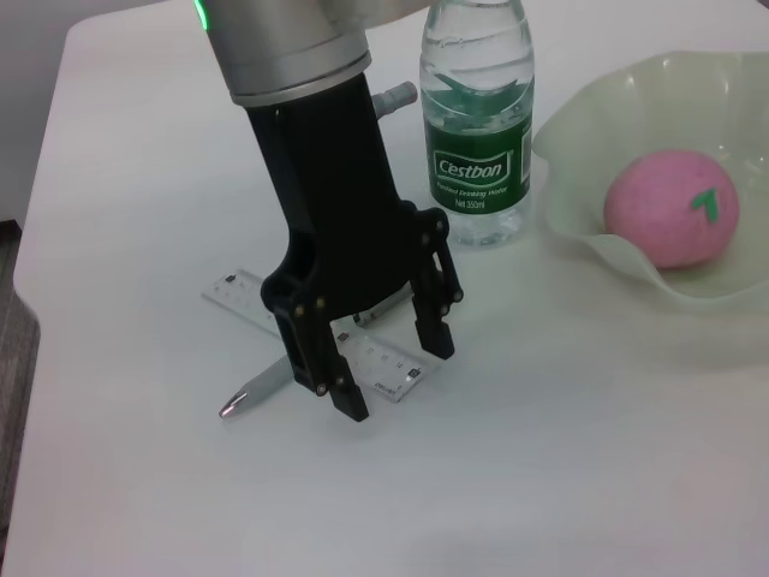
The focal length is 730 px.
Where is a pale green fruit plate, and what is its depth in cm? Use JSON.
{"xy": [597, 244], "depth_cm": 36.6}
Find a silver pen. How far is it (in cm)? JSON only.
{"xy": [255, 387], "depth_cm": 37.0}
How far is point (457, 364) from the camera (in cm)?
37.6
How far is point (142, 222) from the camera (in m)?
0.490
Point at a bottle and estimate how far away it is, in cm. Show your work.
Position in the image: (477, 120)
Opposite edges: (424, 123), (531, 123)
Span in the image = 531 - 424 = 107 px
True span ~ 5.6 cm
Distance from the camera = focal length * true span / span in the image = 730 * 5.6 / 107 = 38.2 cm
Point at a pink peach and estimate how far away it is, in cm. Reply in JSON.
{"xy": [669, 208], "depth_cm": 36.9}
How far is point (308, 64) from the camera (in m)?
0.244
